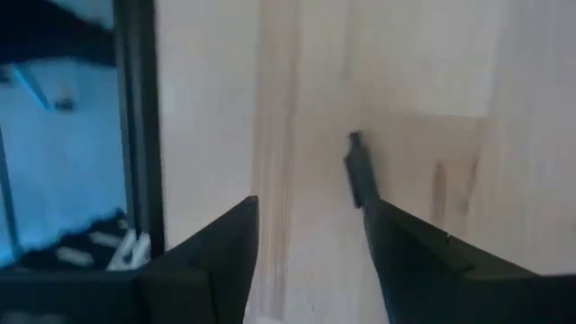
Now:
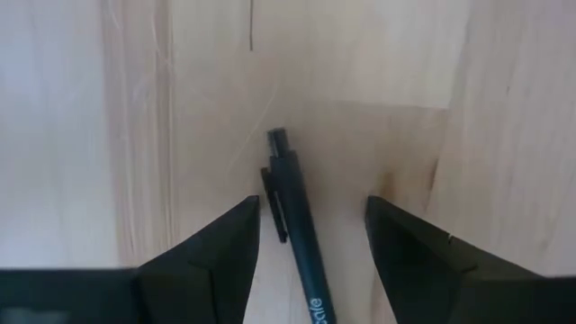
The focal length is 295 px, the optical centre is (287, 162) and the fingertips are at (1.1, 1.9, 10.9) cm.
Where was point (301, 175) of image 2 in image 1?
[372, 161]
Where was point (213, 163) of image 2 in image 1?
[317, 154]
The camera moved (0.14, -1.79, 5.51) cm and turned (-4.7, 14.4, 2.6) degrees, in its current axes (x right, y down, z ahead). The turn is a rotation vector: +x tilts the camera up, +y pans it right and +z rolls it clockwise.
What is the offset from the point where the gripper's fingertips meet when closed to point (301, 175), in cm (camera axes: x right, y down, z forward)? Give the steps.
In image 1: (372, 161)
Lens distortion: small
Without the rotation = (372, 161) rotated by (4.7, -14.4, -2.6) degrees = (295, 135)
Parallax in y = 135 - 175 = -40 px
Pixels from centre = 135 - 162 = -27 px
Depth = (focal length × move down - pixels from centre × move ahead) / parallax = (295 × (-1.79) - (-27) × 5.51) / (-40) = (-528.05 - (-148.77)) / (-40) = -379.28 / (-40) = 9.5 cm
Right of the camera = (x - centre x) × depth / focal length = (301 - 287) × 9.5 / 295 = 0.5 cm
Down from the camera = (y - centre y) × depth / focal length = (175 - 162) × 9.5 / 295 = 0.4 cm
Offset = (right, down, depth) - fingertips = (0.5, 0.4, 9.5) - (1.1, 1.9, 10.9) = (-0.6, -1.5, -1.4) cm
Would the fingertips close on that exact spot? no
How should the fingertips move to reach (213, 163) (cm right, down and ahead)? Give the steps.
In image 1: (317, 154)
Lens distortion: small
Without the rotation = (317, 154) rotated by (4.7, -14.4, -2.6) degrees = (241, 130)
Parallax in y = 130 - 163 = -33 px
Pixels from centre = 130 - 162 = -32 px
Depth = (focal length × move down - pixels from centre × move ahead) / parallax = (295 × (-1.79) - (-32) × 5.51) / (-33) = (-528.05 - (-176.32)) / (-33) = -351.73 / (-33) = 10.7 cm
Right of the camera = (x - centre x) × depth / focal length = (213 - 287) × 10.7 / 295 = -2.7 cm
Down from the camera = (y - centre y) × depth / focal length = (163 - 162) × 10.7 / 295 = 0.0 cm
Offset = (right, down, depth) - fingertips = (-2.7, 0.0, 10.7) - (1.1, 1.9, 10.9) = (-3.8, -1.9, -0.2) cm
Would the fingertips close on that exact spot? maybe
